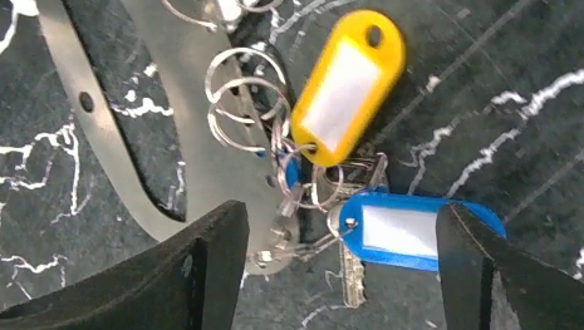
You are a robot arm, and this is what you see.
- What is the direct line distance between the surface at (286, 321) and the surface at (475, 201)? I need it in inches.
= 3.5
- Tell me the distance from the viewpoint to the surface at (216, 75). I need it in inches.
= 7.0
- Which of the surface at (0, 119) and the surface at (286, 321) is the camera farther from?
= surface at (0, 119)
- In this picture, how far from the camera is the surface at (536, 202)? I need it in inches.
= 5.4
